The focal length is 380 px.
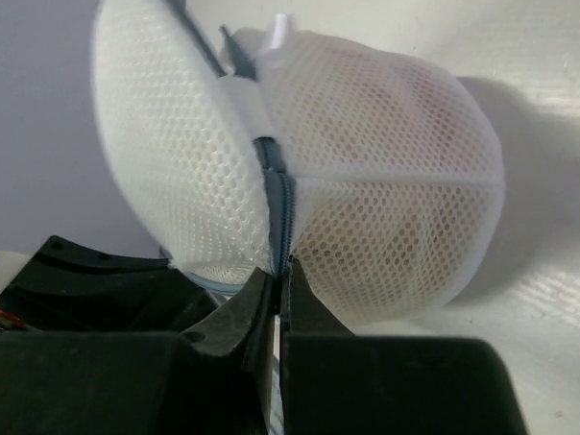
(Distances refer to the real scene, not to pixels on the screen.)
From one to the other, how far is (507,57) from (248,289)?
0.645 ft

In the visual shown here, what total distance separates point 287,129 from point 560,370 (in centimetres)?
18.2

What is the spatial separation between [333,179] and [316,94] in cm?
3.6

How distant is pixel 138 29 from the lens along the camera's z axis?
129mm

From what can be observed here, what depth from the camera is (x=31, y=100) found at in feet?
2.065

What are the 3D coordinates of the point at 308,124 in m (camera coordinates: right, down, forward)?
(0.007, -0.033, 0.135)

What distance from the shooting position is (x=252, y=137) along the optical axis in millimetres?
122

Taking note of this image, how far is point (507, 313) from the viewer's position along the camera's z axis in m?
0.207

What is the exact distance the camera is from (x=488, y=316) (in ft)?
0.711

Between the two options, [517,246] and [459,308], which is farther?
[459,308]

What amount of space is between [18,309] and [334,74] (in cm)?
23.8

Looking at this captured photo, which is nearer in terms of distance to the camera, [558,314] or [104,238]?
[558,314]

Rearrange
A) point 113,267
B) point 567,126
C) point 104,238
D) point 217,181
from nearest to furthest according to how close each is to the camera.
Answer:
1. point 217,181
2. point 567,126
3. point 113,267
4. point 104,238

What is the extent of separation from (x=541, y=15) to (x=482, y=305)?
15.9 centimetres

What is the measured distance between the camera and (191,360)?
0.038m

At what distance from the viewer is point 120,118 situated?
0.149 meters

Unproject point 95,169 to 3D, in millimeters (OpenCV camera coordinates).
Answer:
(-366, -90, 710)

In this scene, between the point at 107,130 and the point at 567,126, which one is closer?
the point at 107,130

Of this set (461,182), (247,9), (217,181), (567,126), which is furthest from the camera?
(247,9)

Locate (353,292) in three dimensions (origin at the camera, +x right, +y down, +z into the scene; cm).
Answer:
(2.6, 3.1, 15.5)

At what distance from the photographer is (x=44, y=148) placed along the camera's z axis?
65.8 cm

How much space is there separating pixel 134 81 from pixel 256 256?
0.253 ft

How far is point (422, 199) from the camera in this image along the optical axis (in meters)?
0.150
